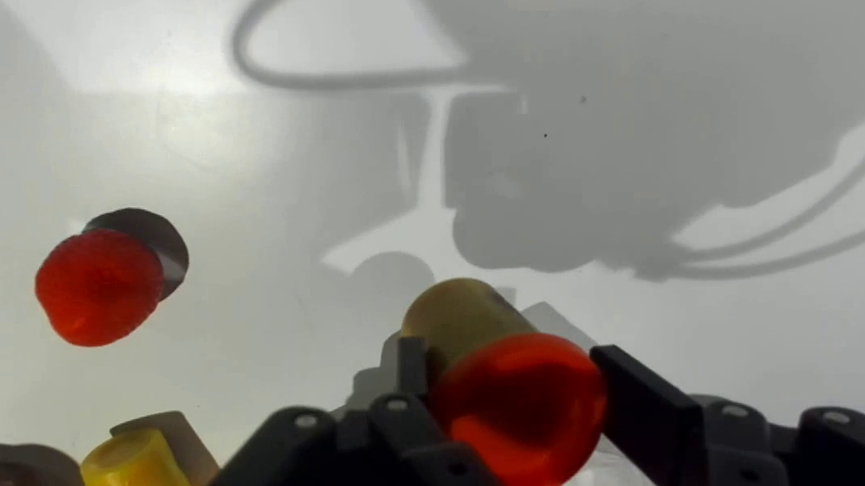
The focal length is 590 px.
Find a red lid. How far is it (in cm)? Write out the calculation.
Location: (517, 400)
Edge pixels: (472, 353), (586, 459)
Size in pixels = √((586 − 472)² + (459 − 353)²) = 156 px
Actual size ≈ 4.2 cm
Distance = focal length × actual size ÷ size in pixels = 590 × 4.2 ÷ 156 = 15.9 cm
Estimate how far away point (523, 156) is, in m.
0.241
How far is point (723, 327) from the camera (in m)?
0.286
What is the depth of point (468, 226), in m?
0.255
